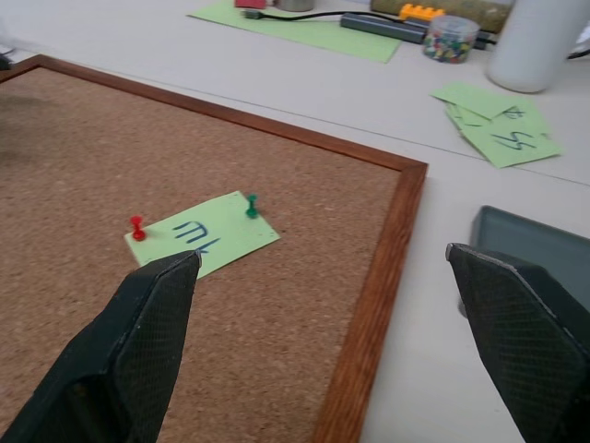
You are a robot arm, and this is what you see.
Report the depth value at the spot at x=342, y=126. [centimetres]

33.3 centimetres

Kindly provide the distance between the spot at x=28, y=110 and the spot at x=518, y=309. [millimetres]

364 millimetres

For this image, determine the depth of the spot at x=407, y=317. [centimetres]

19.3 centimetres

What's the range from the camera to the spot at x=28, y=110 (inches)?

11.7 inches

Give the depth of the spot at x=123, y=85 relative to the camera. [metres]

0.334 metres

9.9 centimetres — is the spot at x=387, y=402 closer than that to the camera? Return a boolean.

false

